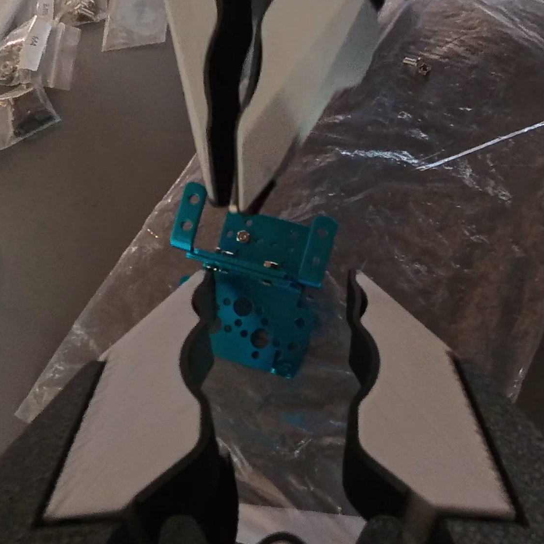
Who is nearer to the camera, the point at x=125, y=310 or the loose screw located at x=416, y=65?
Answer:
The point at x=125, y=310 is closer to the camera.
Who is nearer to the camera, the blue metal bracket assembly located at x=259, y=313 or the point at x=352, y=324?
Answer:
The point at x=352, y=324 is closer to the camera.
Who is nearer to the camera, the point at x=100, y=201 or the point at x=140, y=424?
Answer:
The point at x=140, y=424 is closer to the camera.
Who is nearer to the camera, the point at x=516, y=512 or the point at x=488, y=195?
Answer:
The point at x=516, y=512 is closer to the camera.
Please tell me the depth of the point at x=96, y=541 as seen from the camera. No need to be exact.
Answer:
55 mm from the camera.
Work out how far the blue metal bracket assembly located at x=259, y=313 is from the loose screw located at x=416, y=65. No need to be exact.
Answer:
~153 mm
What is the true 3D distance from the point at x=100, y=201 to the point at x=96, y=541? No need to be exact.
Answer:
approx 178 mm
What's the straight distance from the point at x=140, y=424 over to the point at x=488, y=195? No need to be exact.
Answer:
Around 169 mm.
